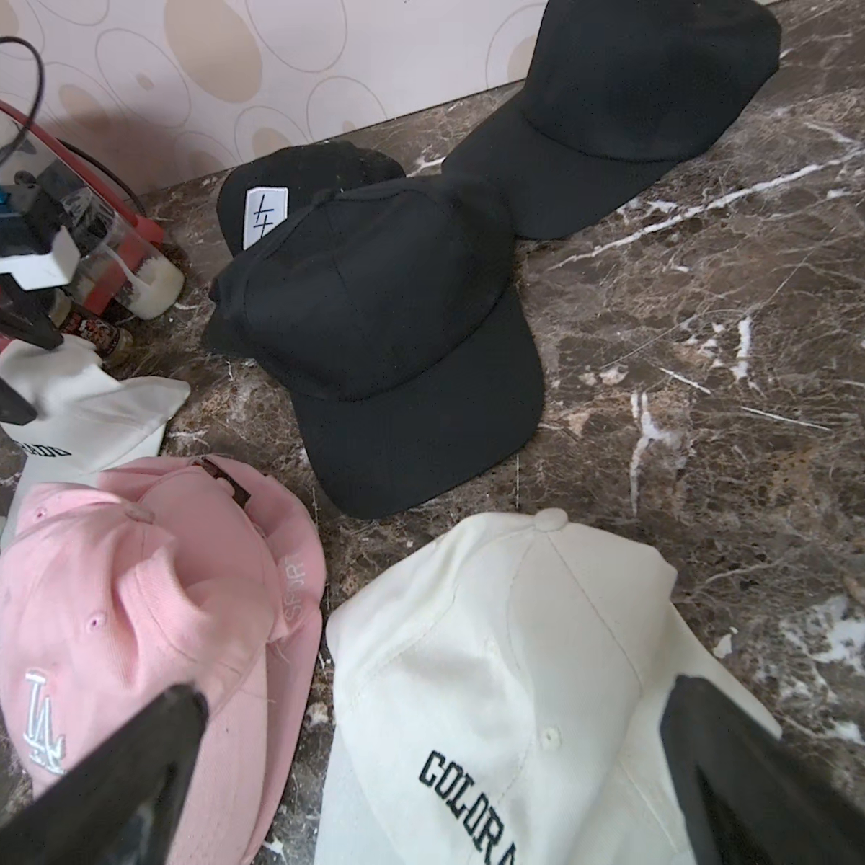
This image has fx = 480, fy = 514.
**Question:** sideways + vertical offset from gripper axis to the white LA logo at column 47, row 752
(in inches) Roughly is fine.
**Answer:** left 7 and down 5

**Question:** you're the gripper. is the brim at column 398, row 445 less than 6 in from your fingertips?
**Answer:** Nope.

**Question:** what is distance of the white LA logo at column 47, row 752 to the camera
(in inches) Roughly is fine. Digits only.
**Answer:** 8

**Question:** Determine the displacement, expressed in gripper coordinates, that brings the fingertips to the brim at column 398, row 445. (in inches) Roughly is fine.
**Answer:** left 1, down 2 and forward 8

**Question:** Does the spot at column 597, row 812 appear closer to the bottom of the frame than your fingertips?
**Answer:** Yep.

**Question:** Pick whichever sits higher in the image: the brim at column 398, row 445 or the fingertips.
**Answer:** The brim at column 398, row 445.

